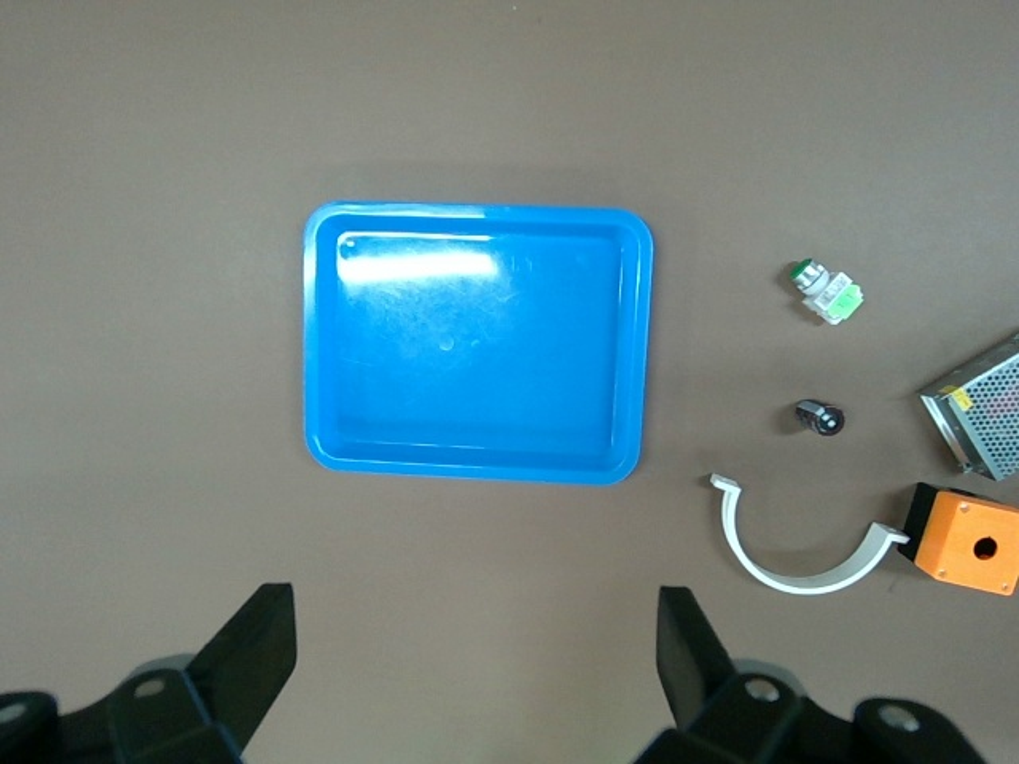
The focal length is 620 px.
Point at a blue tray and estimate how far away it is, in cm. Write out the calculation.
Location: (637, 350)
Opposite edges: (303, 336), (646, 348)
Size in the image = √((646 - 303)² + (348 - 336)²) = 343 px
Physical size ≈ 33.3 cm
Distance from the camera = focal length · physical size / size in the image = 620 · 33.3 / 343 = 60.2 cm
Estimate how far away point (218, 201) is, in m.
0.615
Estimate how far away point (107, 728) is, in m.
0.097
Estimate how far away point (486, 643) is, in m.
0.663
